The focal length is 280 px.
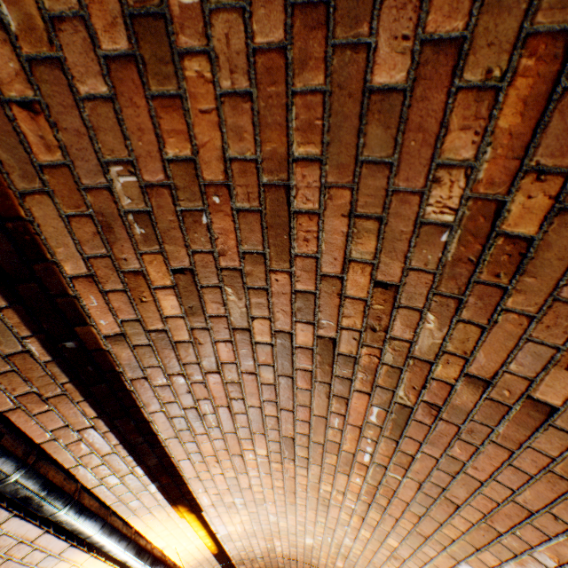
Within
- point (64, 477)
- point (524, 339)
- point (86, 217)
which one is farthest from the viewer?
point (64, 477)

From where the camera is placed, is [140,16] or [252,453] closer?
[140,16]

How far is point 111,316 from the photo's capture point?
1.18 metres

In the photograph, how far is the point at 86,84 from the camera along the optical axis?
28.7 inches

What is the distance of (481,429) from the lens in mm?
1138

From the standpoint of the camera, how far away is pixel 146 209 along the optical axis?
0.93 m

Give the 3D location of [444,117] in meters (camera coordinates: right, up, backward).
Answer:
(0.37, 0.38, -0.65)

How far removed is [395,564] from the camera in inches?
94.3

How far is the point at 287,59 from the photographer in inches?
26.2

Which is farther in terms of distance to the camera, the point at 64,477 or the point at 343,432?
the point at 343,432

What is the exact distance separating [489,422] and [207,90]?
4.85ft

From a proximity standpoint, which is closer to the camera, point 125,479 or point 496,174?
point 496,174

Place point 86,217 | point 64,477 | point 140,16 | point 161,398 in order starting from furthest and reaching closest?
point 161,398
point 64,477
point 86,217
point 140,16

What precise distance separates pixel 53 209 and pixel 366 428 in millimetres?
1641

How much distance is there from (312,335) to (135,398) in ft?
3.43

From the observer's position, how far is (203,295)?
1.14m

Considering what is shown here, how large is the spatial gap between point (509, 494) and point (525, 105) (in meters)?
1.51

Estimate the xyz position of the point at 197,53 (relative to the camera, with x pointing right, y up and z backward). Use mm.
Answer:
(-209, 555, -685)

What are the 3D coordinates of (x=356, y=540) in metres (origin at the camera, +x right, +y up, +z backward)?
(0.65, -2.33, -2.57)

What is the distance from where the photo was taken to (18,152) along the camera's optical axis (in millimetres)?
800

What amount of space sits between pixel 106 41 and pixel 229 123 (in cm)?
33

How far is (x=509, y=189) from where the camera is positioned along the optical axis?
68cm

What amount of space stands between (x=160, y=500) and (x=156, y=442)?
2.89 feet
